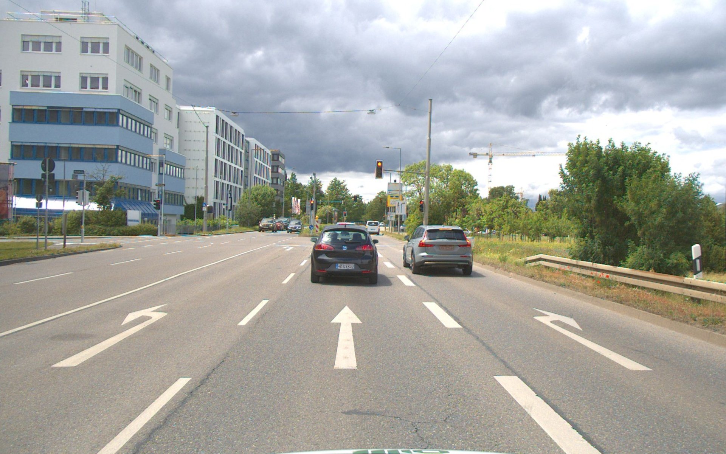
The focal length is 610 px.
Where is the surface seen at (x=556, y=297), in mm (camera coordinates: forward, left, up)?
(13306, -4076, -1531)

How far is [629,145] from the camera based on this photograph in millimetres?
15601

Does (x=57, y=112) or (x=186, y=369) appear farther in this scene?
(x=57, y=112)

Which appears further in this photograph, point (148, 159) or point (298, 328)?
point (148, 159)

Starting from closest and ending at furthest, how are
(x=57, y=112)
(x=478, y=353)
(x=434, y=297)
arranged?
(x=478, y=353)
(x=434, y=297)
(x=57, y=112)

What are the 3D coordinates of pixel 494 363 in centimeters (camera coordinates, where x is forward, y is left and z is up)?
(682, -140, -149)

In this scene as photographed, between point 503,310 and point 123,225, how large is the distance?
168ft

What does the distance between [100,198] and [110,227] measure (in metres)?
2.94

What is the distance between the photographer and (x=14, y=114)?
6478 cm

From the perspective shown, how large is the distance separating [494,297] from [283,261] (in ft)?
37.9

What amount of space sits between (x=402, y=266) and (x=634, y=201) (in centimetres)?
1085

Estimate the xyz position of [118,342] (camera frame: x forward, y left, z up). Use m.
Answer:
(7.75, 3.18, -1.44)

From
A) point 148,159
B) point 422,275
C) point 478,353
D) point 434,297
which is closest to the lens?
point 478,353

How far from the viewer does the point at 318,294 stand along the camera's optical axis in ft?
43.5

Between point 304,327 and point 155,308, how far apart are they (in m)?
3.26

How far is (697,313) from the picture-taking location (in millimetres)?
8997

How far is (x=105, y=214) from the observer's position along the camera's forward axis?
182 feet

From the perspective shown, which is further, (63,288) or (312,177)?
(312,177)

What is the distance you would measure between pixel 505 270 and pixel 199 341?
43.2 ft

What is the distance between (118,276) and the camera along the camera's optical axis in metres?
16.7

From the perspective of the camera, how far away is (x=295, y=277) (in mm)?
16926

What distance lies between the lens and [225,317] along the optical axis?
970 cm

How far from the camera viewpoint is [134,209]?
220 feet
